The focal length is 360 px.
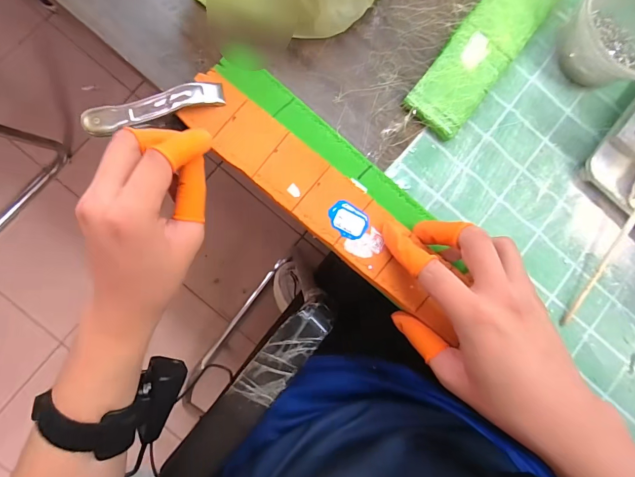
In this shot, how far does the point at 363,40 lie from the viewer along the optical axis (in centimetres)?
33.5

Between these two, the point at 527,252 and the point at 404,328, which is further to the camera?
the point at 527,252

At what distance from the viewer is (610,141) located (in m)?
0.347

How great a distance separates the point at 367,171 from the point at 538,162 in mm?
173

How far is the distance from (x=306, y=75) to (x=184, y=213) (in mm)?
170

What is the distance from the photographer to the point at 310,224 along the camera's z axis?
0.952 feet

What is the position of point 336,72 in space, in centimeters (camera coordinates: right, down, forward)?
(1.6, -15.3, 32.9)

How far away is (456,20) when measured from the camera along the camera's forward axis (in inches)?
13.65

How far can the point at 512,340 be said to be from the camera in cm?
24.2

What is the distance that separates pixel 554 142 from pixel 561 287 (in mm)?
138

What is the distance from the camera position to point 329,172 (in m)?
0.294

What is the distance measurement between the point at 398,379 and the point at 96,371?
0.297m

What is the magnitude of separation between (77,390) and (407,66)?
382 mm

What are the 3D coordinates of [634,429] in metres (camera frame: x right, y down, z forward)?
(0.290, 0.175, 0.356)

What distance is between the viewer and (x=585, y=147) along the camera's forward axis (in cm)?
35.9

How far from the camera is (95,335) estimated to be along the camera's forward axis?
249mm

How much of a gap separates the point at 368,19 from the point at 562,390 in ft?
1.101

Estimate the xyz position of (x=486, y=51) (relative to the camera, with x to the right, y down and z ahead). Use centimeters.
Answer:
(15.5, -17.3, 34.0)

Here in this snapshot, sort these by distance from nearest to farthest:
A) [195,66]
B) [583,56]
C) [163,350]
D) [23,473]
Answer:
[23,473], [195,66], [583,56], [163,350]

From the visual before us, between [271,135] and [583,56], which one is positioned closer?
[271,135]

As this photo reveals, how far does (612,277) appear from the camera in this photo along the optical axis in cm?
36.2

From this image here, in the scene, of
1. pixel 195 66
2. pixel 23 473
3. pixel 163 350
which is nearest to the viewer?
pixel 23 473

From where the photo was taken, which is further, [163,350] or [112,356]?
[163,350]
